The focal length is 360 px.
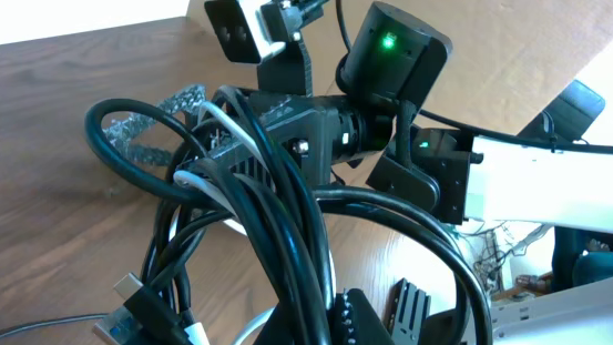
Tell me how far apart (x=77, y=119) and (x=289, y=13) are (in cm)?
46.7

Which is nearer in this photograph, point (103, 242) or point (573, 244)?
point (103, 242)

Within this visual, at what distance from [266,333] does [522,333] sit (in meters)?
0.336

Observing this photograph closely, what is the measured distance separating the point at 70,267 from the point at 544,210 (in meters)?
0.462

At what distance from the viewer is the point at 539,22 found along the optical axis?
65.1 centimetres

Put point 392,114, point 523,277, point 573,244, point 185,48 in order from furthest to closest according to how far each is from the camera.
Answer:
point 523,277, point 573,244, point 185,48, point 392,114

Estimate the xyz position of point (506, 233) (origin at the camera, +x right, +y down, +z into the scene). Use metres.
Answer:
(1.532, 0.468, 2.658)

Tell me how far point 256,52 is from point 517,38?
65.8cm

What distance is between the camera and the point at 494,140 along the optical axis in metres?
0.274

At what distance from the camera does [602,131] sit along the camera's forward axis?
9.595ft

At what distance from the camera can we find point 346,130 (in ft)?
0.867

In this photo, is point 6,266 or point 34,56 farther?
point 34,56

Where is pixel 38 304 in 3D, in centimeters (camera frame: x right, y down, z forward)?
(-26.5, 13.1, 36.5)

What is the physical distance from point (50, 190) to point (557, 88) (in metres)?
0.863

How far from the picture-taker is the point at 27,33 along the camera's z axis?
60.7 cm

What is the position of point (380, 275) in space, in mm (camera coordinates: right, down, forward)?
(130, 180, 618)

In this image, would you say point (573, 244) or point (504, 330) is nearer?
point (504, 330)

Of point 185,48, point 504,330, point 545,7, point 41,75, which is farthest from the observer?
point 185,48

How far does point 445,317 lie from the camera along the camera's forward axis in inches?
15.62

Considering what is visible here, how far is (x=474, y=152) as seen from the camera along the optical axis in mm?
267

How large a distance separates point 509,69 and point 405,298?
500 mm

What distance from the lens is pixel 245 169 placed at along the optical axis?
0.169m

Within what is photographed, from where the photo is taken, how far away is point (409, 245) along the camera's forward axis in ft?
2.349
